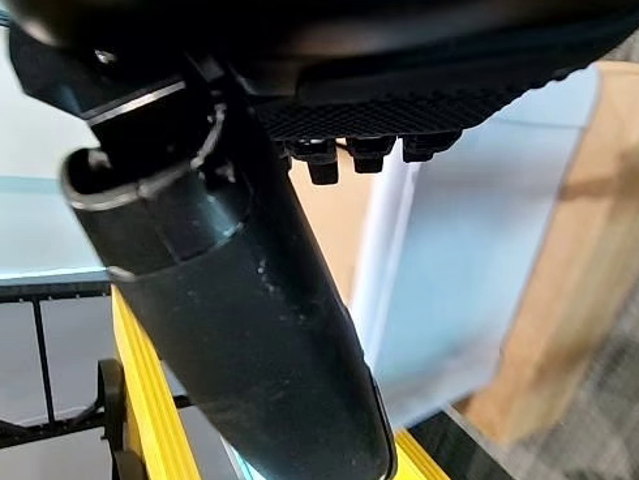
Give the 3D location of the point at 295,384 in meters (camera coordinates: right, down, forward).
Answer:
(-0.004, 0.026, 0.070)

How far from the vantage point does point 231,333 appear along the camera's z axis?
6.4 centimetres

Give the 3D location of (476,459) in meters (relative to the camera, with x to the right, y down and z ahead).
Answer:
(0.314, 0.438, 0.737)

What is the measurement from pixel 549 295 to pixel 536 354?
0.078 metres

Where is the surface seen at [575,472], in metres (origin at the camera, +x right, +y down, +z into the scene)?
(0.414, 0.375, 0.588)

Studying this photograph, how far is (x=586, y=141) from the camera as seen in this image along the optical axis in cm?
44.8

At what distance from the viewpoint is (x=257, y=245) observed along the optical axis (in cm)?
6.1

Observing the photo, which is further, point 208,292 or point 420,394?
point 420,394

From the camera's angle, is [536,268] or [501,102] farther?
[536,268]

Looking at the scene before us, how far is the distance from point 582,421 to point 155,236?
0.747 meters

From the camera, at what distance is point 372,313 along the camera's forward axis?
1.083 ft

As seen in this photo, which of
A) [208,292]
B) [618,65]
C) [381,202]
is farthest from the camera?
[618,65]

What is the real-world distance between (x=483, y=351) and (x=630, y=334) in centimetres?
24.2

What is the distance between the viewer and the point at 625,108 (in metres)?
0.421

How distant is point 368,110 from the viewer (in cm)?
7.1

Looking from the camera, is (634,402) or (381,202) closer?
(381,202)

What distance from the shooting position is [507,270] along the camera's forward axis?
0.467 m

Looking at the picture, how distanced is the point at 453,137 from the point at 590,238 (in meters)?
0.443

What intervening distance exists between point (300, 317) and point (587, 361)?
64.6cm

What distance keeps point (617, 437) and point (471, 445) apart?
27.5 centimetres

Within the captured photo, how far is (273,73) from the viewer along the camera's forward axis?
57 millimetres

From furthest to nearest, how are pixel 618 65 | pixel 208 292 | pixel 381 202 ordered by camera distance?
1. pixel 618 65
2. pixel 381 202
3. pixel 208 292

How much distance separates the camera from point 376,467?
0.087 metres
